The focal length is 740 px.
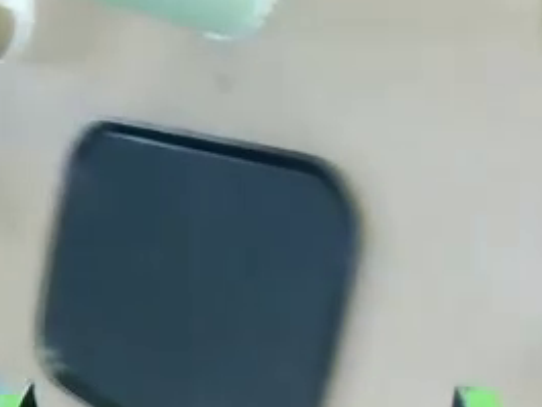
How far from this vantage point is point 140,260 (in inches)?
25.44

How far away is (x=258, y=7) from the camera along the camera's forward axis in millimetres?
594

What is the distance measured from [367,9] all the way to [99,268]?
34.5 centimetres

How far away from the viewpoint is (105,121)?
2.264 feet

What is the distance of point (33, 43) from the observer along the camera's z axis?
2.618 feet

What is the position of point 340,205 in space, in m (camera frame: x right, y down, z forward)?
(0.049, 0.001, 0.521)

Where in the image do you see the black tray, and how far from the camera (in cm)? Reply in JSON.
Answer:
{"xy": [195, 303], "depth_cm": 60.0}

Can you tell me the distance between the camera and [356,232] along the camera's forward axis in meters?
0.51

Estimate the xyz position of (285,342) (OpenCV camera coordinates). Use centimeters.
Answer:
(1.1, 10.2, 53.9)

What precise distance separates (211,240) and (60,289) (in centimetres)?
20.9

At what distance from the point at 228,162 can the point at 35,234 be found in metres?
0.28

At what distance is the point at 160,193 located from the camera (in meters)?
0.64

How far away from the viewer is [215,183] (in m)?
0.60

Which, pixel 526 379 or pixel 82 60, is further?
pixel 82 60

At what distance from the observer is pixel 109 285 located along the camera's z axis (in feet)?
2.19

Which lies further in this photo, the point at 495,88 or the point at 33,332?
the point at 33,332

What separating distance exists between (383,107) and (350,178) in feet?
0.18
